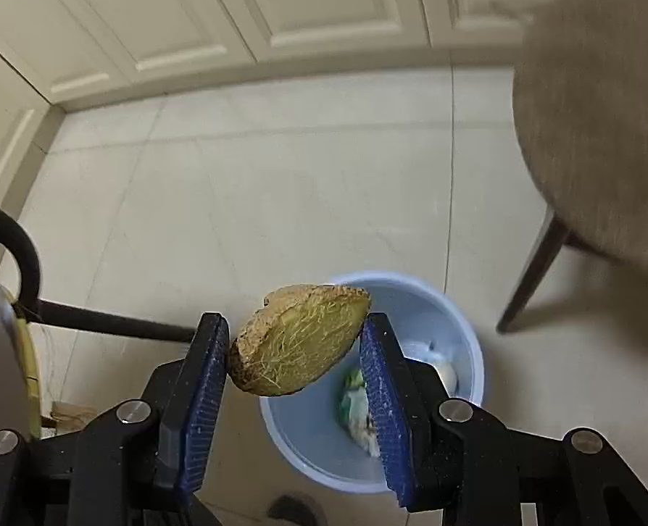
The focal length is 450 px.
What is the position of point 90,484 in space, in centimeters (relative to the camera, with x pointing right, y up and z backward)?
(-3.7, -3.8, -6.1)

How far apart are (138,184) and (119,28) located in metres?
0.405

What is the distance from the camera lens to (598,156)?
1.019ft

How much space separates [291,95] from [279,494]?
86.2 cm

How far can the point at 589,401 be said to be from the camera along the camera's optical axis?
0.615 meters

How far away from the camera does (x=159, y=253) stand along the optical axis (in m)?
0.963

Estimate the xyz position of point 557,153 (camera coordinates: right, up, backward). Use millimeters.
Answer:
(191, 84, -322)

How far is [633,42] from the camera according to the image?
13.38 inches

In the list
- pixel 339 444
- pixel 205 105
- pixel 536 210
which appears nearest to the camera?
pixel 339 444

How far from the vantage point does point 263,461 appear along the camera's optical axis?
732mm

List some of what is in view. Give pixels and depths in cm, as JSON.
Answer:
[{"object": "bin", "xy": [467, 349], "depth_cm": 51.1}]

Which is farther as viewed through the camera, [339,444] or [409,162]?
[409,162]

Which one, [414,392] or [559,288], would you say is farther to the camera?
[559,288]

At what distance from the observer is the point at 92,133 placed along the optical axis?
1.219m

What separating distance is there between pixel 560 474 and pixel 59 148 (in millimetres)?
1543

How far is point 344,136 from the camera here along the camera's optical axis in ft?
3.058

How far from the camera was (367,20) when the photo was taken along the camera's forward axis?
81.5cm

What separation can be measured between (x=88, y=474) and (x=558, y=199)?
342 mm
